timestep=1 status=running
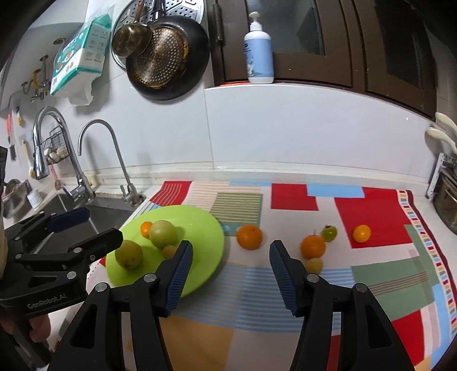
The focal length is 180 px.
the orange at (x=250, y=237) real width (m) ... 0.04
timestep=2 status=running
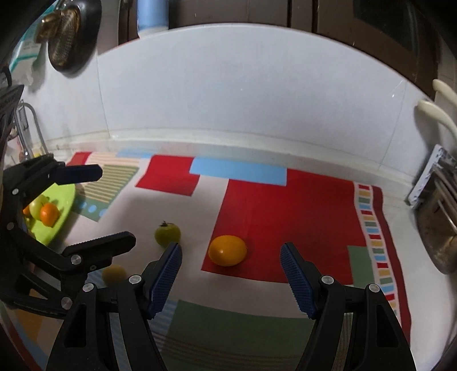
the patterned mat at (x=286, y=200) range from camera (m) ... 0.24
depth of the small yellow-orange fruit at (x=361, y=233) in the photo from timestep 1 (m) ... 0.24
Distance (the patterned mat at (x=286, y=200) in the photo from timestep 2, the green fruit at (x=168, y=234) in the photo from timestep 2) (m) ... 0.16
